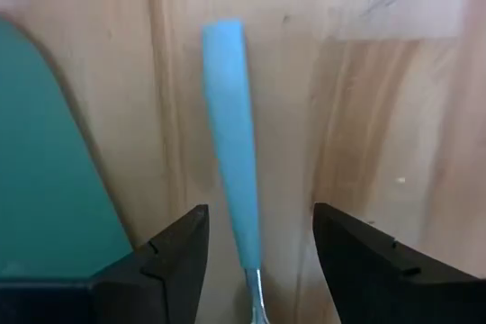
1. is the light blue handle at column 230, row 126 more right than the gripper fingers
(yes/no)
no
